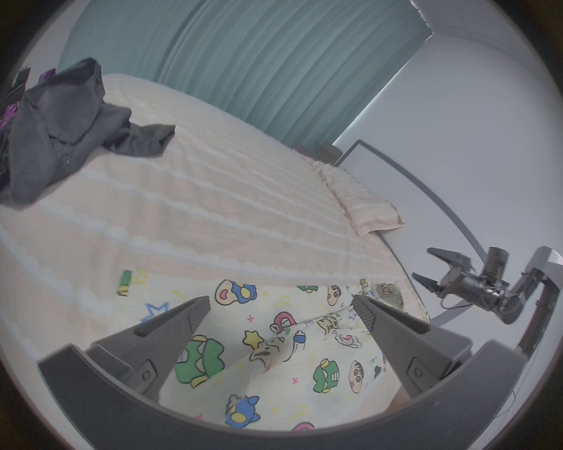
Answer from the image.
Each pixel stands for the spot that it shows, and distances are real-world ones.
The straight-line distance between pixel column 163, row 127 and pixel column 218, row 194 is 21.3 centimeters.
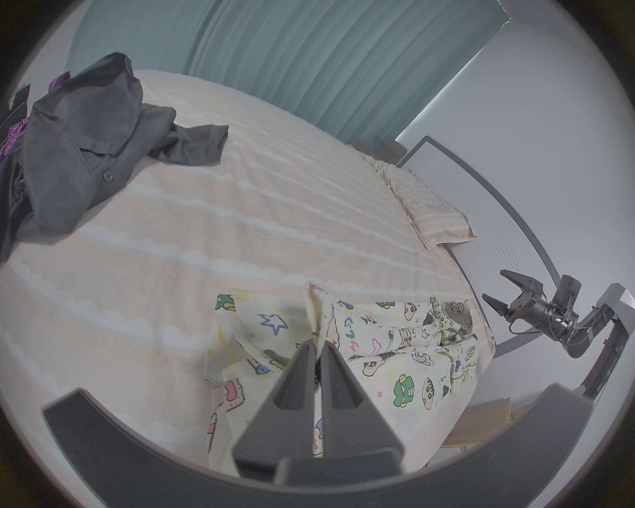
The straight-line distance between pixel column 358, row 139 and pixel column 426, row 263 is 142.0 centimeters.
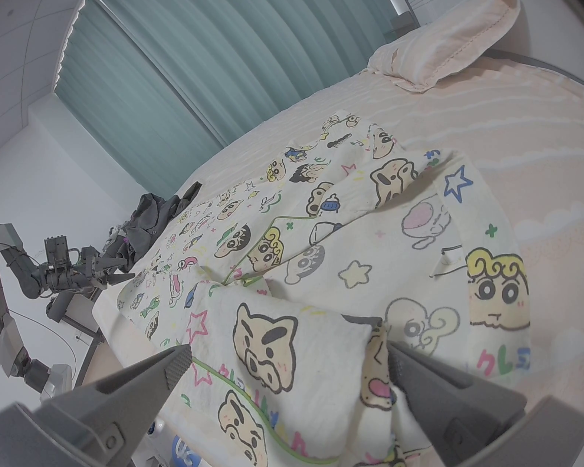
The straight-line distance between pixel column 350, row 243 and pixel column 314, row 82 is 157.1 centimeters.
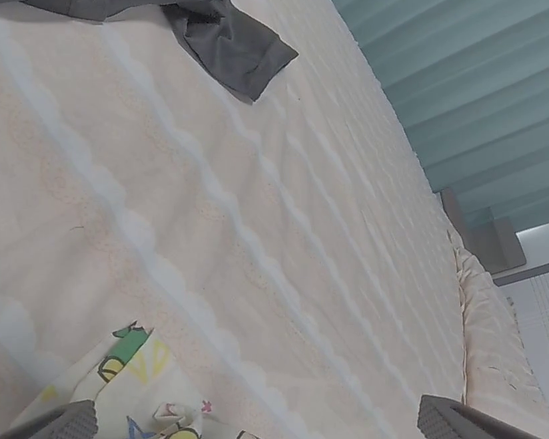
The straight-line distance between pixel column 280, row 155 and pixel column 452, row 54 is 127.5 centimeters.
